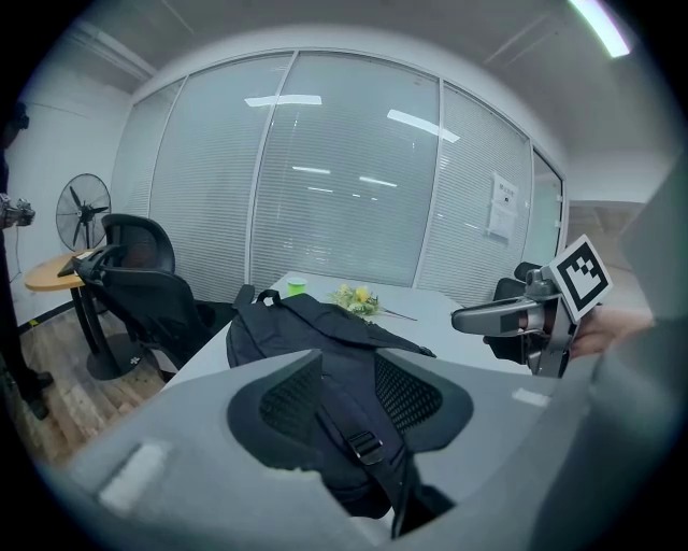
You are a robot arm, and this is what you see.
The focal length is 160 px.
how far is the surface at <353, 252> from the surface at <463, 325> in real life
Use m. Leave out the unit. 0.825
What's the depth to the surface at <389, 378>, in m? Leave out the unit. 0.080
Which has the lower depth value, the surface at <353, 252> or the surface at <463, 325>? surface at <463, 325>
Hey, which is nearer the camera, the surface at <390, 167> or the surface at <474, 337>? surface at <474, 337>
